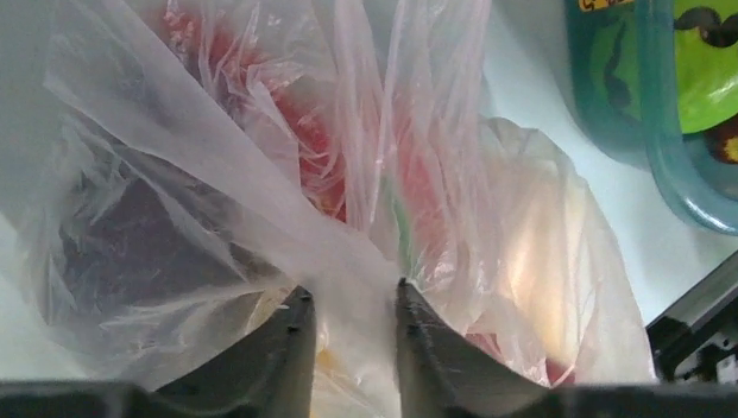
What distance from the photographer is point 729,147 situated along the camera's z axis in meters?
0.29

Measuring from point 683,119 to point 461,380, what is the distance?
0.23 m

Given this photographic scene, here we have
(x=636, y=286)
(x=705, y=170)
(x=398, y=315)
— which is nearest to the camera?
(x=398, y=315)

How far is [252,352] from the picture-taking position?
0.09m

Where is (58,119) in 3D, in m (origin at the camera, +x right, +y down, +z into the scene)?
(-0.130, -0.038, 0.213)

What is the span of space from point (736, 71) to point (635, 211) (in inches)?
4.71

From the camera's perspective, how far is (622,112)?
26.1 cm

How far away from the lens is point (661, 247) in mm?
345

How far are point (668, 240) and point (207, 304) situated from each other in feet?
1.04

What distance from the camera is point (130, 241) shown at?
0.540 feet

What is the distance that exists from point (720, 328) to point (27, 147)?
436 mm

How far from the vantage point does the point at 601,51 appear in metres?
0.26

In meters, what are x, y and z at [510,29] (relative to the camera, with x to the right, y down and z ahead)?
(0.076, -0.096, 0.278)

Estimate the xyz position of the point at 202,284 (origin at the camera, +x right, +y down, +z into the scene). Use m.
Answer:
(-0.051, 0.023, 0.155)

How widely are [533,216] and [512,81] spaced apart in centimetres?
10.9

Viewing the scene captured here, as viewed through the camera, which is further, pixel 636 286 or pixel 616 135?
pixel 636 286

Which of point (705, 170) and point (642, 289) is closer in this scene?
point (705, 170)

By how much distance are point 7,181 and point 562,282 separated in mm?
231

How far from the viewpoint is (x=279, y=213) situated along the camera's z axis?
0.14 m

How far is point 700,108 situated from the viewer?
242mm

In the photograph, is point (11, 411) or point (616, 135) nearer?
point (11, 411)

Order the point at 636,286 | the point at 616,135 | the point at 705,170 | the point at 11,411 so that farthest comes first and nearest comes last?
the point at 636,286
the point at 705,170
the point at 616,135
the point at 11,411

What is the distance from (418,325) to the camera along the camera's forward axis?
0.11 m
